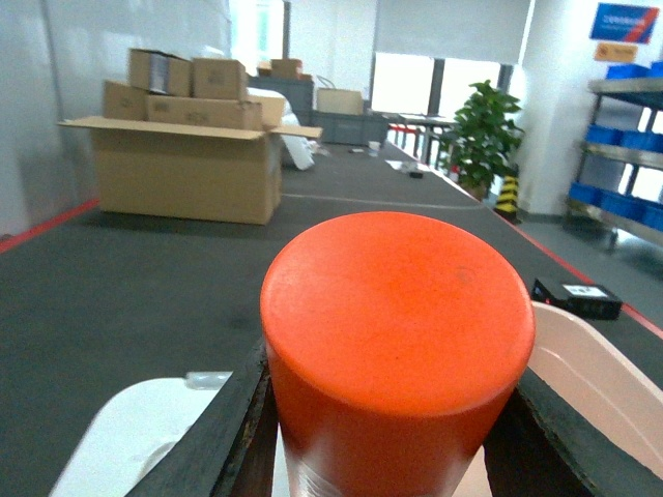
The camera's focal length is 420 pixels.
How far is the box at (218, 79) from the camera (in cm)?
107.0
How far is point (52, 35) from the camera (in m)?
1.056
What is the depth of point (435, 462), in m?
0.067
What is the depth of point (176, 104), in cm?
106.9
